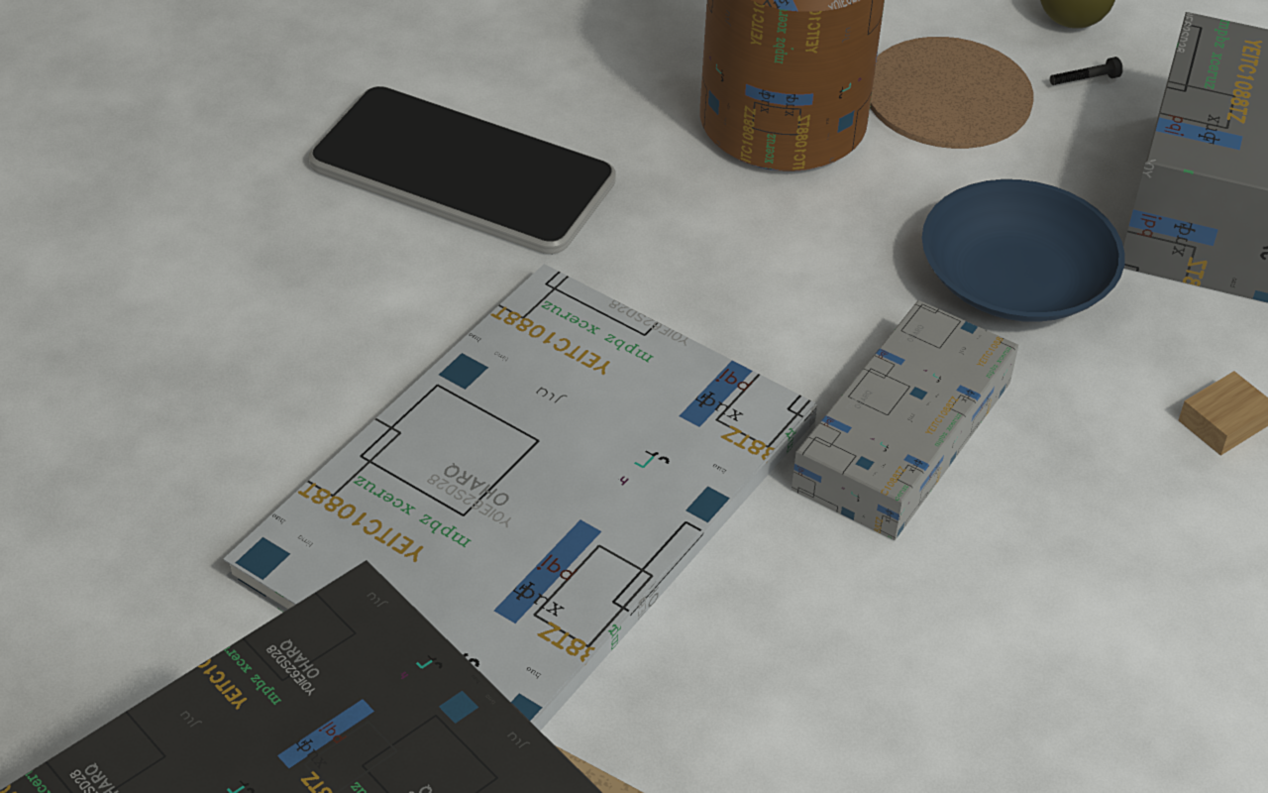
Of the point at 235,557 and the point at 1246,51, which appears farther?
the point at 1246,51

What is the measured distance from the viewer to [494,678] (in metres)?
0.88

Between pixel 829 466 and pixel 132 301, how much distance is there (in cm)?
34.9

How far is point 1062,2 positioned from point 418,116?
1.178 ft

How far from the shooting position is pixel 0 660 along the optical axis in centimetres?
89.2

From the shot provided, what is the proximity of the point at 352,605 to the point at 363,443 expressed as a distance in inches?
9.72

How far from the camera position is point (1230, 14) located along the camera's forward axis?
122.2 cm

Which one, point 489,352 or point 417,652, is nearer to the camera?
point 417,652

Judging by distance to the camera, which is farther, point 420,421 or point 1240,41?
point 1240,41

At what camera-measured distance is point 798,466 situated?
95.4cm

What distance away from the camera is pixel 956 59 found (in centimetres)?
118.0

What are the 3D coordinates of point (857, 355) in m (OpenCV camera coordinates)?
(0.106, -0.020, 1.028)

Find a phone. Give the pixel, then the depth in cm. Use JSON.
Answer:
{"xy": [464, 169], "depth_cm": 110.0}

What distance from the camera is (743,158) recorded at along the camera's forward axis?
1112mm

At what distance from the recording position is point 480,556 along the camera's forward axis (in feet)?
3.02

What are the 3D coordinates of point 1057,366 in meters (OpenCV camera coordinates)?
(0.202, -0.014, 1.027)

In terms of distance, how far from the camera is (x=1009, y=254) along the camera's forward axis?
107.4 centimetres

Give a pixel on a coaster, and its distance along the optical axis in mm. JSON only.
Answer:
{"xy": [950, 92], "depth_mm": 1160}

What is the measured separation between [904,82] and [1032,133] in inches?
2.93
